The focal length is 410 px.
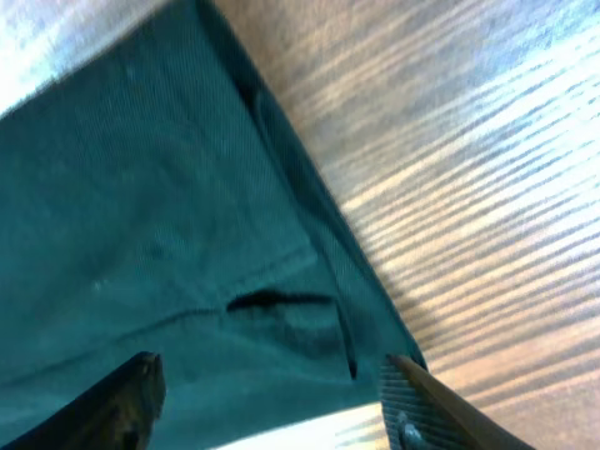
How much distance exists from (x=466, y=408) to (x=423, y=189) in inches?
3.64

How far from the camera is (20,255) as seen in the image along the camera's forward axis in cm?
16.3

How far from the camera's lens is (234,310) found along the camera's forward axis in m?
0.173

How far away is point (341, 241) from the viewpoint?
0.516 feet

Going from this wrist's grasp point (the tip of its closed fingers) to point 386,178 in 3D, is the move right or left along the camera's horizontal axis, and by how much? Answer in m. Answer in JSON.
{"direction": "right", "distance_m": 0.038}

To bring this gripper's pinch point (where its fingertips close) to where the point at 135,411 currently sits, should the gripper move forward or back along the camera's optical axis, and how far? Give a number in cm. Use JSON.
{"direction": "back", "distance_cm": 1.7}

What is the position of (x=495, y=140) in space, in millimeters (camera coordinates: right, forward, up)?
(65, 140, 28)

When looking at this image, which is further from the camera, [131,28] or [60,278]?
[60,278]

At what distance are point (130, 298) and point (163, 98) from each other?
89 mm

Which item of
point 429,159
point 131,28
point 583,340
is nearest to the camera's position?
point 131,28

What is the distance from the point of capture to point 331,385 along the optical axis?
0.649ft

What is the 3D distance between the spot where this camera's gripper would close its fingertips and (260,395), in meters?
0.124

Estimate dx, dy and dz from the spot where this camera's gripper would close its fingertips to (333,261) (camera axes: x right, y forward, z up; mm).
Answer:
(20, 67, 20)

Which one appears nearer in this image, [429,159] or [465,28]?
[465,28]

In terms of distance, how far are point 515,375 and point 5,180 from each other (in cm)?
24.0

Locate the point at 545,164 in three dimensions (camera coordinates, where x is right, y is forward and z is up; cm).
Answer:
(8.4, 14.4, 2.1)

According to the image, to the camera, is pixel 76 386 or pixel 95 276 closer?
pixel 95 276

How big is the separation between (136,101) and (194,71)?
0.074ft

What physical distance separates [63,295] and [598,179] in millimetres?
215

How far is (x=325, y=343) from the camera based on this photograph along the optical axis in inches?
7.03

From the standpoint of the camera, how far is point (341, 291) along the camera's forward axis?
0.169 m

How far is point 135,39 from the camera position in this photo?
12.0 cm

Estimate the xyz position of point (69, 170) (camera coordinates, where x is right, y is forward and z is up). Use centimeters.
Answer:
(-8.5, 14.4, 2.0)

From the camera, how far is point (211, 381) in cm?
19.8

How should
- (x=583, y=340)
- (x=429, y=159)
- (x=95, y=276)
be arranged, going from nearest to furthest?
(x=429, y=159) → (x=95, y=276) → (x=583, y=340)

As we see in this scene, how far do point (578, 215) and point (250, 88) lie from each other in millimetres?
127

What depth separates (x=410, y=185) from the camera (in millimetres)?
148
